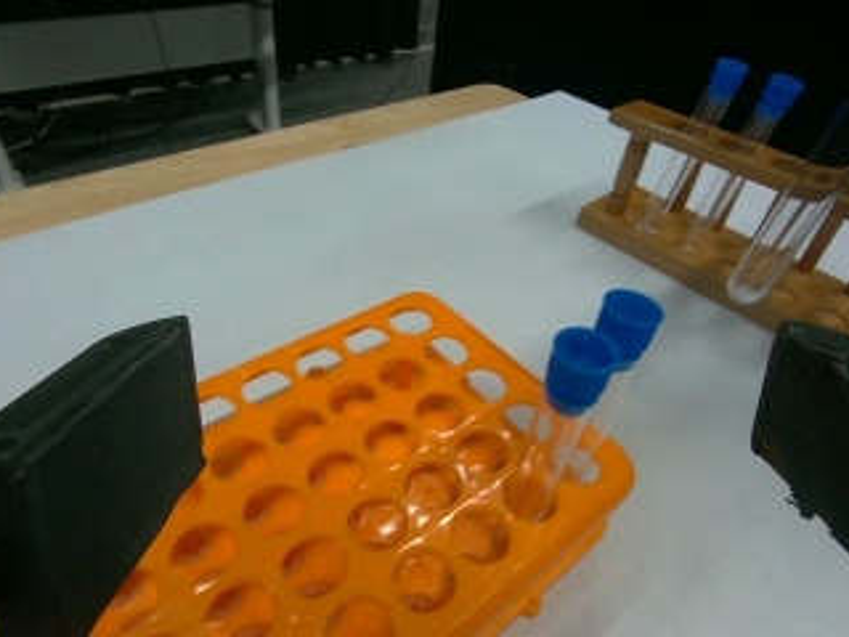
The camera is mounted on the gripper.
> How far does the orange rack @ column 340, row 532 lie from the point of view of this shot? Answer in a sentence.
Looking through the camera, the orange rack @ column 340, row 532 is about 6.7 inches away.
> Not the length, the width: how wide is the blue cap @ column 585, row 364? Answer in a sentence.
For the blue cap @ column 585, row 364, the width is 0.6 inches.
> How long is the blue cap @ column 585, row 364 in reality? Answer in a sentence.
Lengthwise, the blue cap @ column 585, row 364 comes in at around 0.9 inches.
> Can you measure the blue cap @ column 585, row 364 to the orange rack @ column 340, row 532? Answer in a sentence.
distance from the blue cap @ column 585, row 364 to the orange rack @ column 340, row 532 is roughly 3.5 inches
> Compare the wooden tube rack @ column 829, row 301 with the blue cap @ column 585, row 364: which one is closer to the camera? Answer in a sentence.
Checking the wooden tube rack @ column 829, row 301 against the blue cap @ column 585, row 364, the one with less depth is the blue cap.
